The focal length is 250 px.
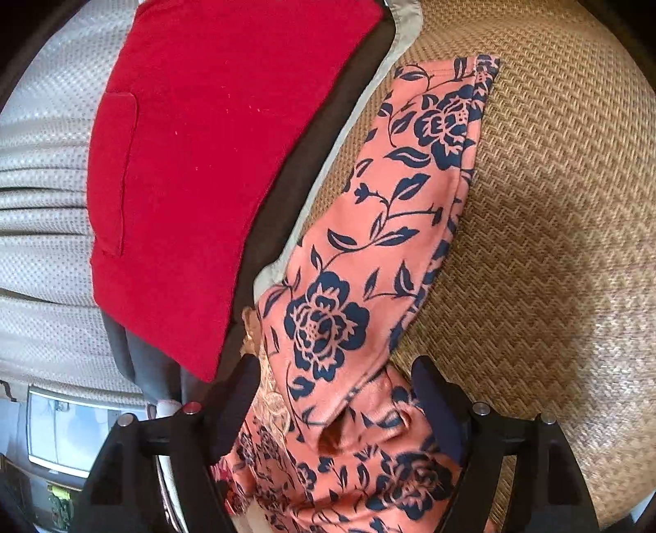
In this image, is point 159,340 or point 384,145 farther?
point 159,340

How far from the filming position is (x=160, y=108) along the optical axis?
0.274m

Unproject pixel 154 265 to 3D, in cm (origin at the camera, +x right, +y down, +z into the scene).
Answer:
(-39.2, -3.7, 45.7)

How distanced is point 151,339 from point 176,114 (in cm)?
58.8

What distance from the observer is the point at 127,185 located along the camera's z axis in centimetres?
34.9

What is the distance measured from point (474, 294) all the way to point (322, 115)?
329 mm

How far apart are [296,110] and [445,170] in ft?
0.864

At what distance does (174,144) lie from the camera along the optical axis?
1.044 ft

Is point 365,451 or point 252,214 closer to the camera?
point 365,451

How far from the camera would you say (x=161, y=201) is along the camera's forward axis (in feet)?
1.235

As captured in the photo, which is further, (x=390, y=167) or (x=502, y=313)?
(x=390, y=167)

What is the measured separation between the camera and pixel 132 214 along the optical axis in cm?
38.5

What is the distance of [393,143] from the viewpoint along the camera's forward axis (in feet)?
0.677

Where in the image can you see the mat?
(554, 205)

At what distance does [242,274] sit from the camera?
46.9 centimetres

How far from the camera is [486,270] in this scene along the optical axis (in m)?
0.147

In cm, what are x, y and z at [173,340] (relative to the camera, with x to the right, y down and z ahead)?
(-42.5, 15.9, 56.5)

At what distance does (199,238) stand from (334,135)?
307 mm
